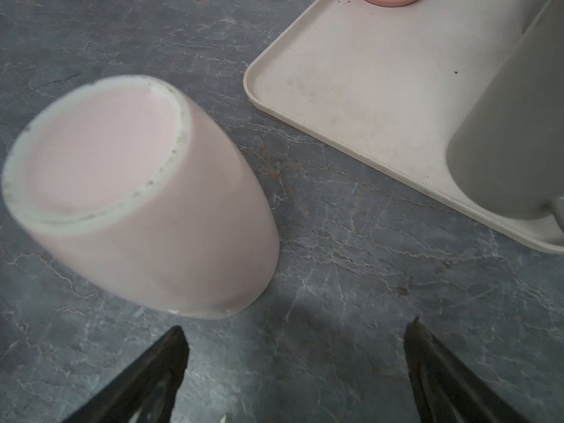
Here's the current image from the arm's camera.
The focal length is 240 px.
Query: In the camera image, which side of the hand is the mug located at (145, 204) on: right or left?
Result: left
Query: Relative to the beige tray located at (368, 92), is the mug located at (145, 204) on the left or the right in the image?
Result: left
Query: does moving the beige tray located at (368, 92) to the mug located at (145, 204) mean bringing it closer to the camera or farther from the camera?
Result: closer
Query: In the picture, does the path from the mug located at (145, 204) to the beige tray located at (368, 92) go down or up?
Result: up
